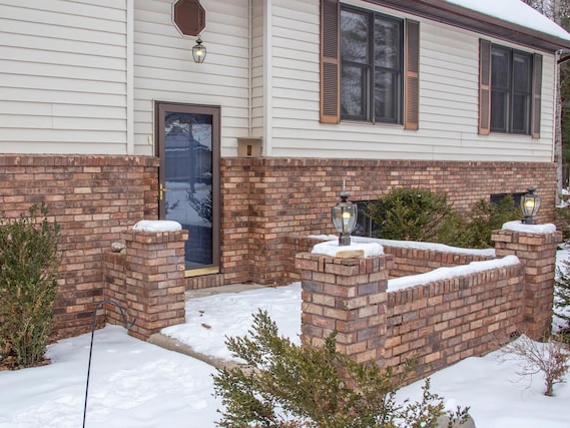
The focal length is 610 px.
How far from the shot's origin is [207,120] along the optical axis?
7965mm

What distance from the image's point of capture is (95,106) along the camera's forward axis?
21.1ft

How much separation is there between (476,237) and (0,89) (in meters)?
7.46

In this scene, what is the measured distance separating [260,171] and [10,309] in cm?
385

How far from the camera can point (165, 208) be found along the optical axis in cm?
756

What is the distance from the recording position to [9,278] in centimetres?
519

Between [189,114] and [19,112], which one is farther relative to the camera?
[189,114]

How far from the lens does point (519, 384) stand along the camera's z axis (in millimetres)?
4820

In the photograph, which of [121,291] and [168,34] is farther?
[168,34]

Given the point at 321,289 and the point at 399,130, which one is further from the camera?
the point at 399,130

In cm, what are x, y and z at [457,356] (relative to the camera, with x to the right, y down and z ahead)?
(145, 120, 516)

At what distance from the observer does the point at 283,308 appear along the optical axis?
261 inches

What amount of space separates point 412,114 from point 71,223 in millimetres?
6379

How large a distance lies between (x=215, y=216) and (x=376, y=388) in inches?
216

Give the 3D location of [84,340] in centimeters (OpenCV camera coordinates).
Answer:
(-198, 125, 602)

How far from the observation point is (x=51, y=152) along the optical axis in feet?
20.2

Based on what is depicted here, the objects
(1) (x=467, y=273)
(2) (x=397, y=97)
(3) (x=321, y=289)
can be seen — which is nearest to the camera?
(3) (x=321, y=289)

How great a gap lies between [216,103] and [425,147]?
4.40 metres

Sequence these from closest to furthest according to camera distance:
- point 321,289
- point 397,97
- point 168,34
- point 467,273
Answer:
point 321,289, point 467,273, point 168,34, point 397,97

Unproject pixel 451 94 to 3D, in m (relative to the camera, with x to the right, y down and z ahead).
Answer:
(3.06, -2.20, 11.30)

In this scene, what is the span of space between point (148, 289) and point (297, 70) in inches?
163

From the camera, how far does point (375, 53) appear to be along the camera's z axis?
9.84 metres

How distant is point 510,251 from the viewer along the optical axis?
6.17 m
